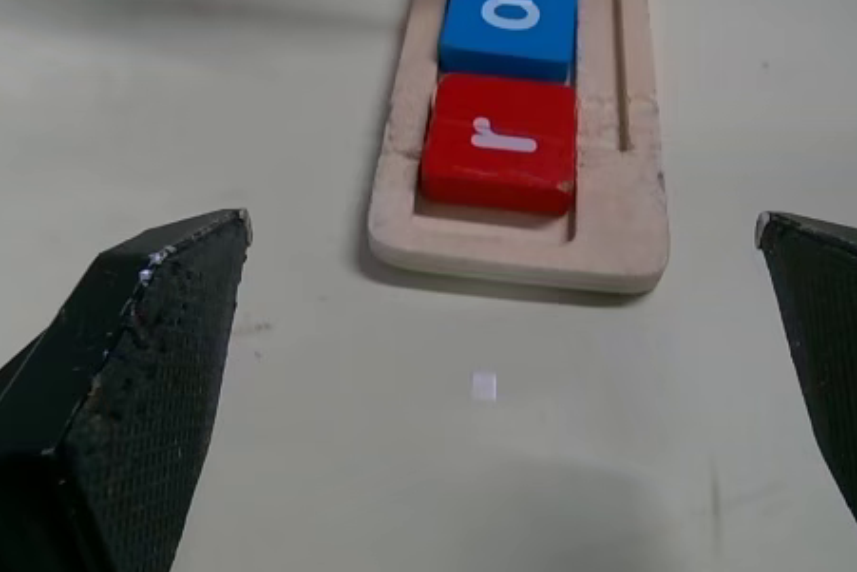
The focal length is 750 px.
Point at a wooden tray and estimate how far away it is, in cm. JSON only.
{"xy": [609, 246], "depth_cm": 15.7}
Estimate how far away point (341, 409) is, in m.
0.14
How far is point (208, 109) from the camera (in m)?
0.19
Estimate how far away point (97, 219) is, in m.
0.17
